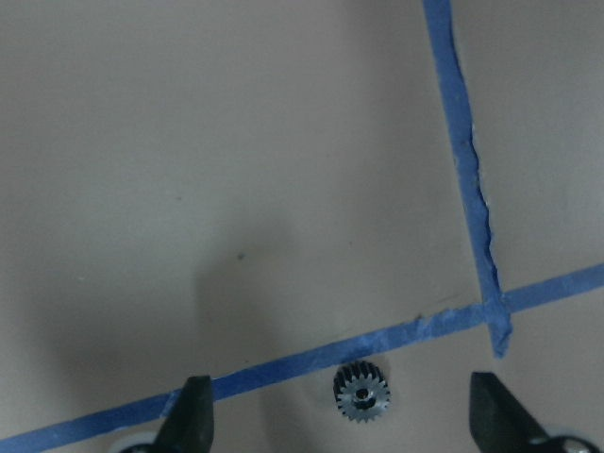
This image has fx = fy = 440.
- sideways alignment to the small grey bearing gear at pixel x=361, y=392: right 1.1 centimetres
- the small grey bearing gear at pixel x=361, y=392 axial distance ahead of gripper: 1.6 centimetres
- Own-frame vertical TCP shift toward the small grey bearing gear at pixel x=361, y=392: down
